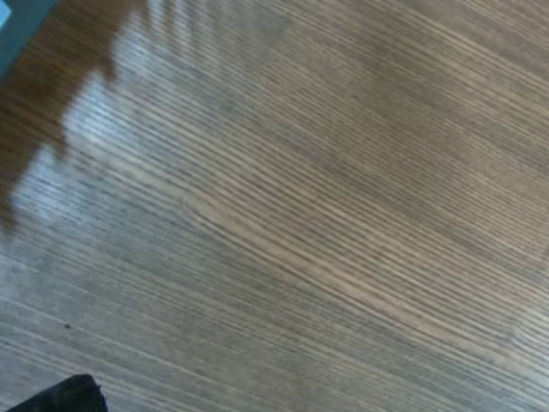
<question>what is distance of the spot at <267, 122> to the camera
Use millimetres.</question>
<answer>253 mm.</answer>
<question>please estimate depth for the spot at <125, 322>
Use millimetres.</question>
<answer>248 mm.</answer>
<question>Report the depth value at the spot at <248, 335>. Use millimetres.</question>
<answer>248 mm.</answer>
<question>Say whether the spot at <293, 53> is located less than 200 mm from the camera that shot this. Return a boolean.</question>
<answer>False</answer>
<question>How far is the spot at <543, 142> from me, looking through this camera? Use millimetres.</question>
<answer>256 mm.</answer>
